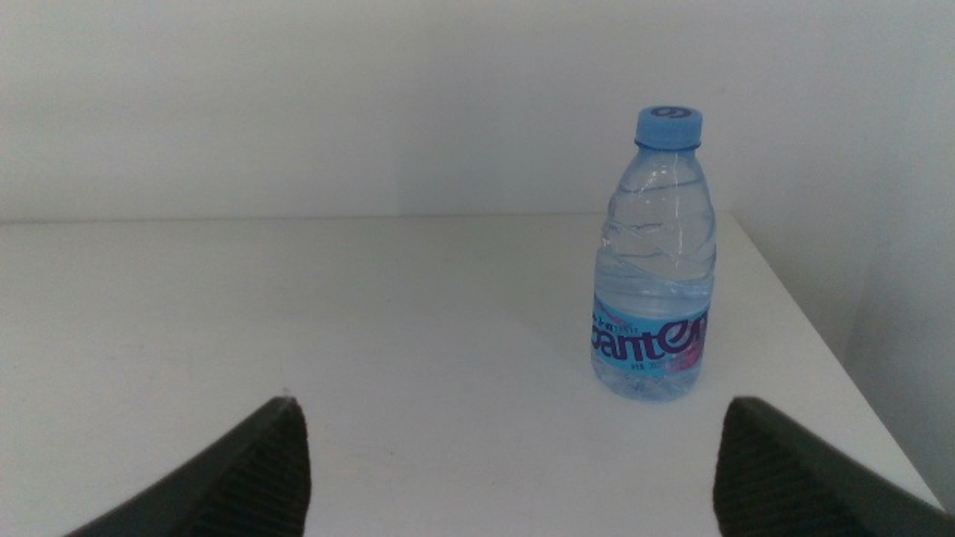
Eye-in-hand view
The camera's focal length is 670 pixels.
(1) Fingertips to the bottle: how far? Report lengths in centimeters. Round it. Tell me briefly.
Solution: The fingertips are 26 cm from the bottle.
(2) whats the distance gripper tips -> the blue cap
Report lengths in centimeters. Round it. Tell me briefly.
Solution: My estimate: 26 cm.
